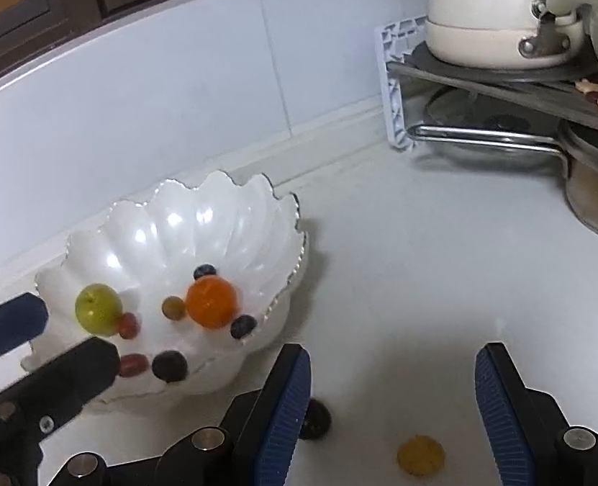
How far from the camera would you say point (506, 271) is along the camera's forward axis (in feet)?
1.138

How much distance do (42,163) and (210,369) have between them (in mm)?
335

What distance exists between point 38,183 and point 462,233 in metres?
0.464

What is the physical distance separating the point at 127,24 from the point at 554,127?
1.611 feet

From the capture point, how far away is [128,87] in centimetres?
44.0

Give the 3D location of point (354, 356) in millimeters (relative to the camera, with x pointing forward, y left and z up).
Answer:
(322, -40, -85)

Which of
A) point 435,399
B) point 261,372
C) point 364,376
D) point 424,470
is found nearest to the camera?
point 424,470

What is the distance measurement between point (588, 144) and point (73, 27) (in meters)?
0.557

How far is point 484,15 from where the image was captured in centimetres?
34.0

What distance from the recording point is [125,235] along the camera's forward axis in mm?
464

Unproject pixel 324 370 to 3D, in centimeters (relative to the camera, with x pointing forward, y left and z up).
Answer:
(32.0, -1.7, -9.4)

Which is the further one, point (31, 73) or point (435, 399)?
point (31, 73)

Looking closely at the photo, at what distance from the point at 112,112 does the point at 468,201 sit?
0.399 metres

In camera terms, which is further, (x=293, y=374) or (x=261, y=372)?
(x=261, y=372)

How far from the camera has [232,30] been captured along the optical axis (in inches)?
17.82

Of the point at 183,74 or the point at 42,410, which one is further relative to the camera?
the point at 183,74

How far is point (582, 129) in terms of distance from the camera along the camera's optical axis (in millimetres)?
318

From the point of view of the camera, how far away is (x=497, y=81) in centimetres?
35.0

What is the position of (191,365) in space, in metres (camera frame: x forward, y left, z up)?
(0.347, 0.090, -0.098)

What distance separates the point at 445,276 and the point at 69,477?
34.0 cm

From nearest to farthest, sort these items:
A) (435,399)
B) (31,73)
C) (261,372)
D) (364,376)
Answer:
(435,399), (364,376), (261,372), (31,73)

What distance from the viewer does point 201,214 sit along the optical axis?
0.468m

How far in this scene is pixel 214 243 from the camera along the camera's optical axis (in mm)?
457
